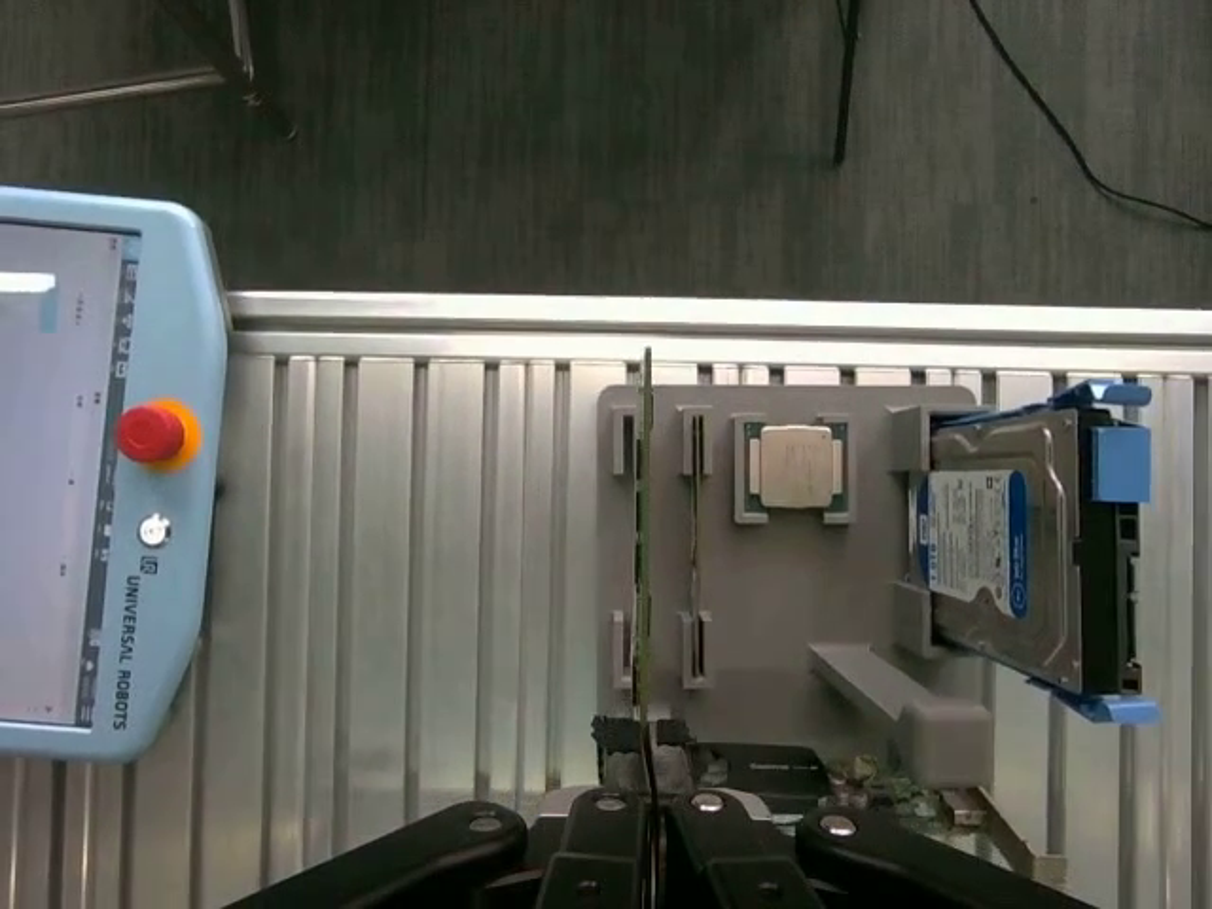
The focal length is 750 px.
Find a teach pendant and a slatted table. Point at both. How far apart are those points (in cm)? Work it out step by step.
Teach pendant: pixel (95, 476), depth: about 38.8 cm
Slatted table: pixel (419, 570), depth: about 41.6 cm
Offset across the image: about 17.3 cm
Depth offset = 41.6 - 38.8 = 2.8 cm
Total distance = sqrt(offset across the image^2 + depth offset^2) = sqrt(17.3^2 + 2.8^2) = 17.5 cm
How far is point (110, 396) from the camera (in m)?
0.389
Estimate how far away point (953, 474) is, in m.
0.349
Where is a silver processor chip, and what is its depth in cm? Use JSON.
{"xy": [794, 464], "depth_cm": 39.4}
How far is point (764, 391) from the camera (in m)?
0.411
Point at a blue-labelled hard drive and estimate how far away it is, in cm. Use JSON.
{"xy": [1004, 550], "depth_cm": 30.4}
